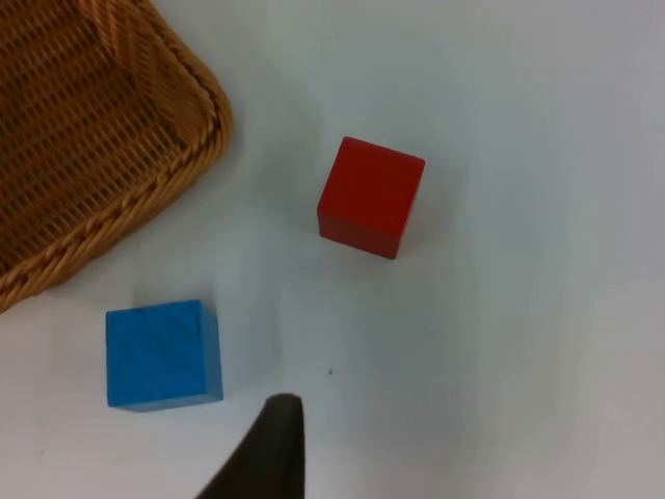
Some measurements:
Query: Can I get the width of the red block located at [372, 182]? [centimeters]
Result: 4.8 centimeters
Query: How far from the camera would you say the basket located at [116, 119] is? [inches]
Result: 16.1 inches
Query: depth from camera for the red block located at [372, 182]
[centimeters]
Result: 35.5 centimeters
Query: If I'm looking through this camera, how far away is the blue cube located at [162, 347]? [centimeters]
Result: 32.7 centimeters
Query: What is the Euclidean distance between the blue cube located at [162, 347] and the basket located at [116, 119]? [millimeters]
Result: 167 millimeters
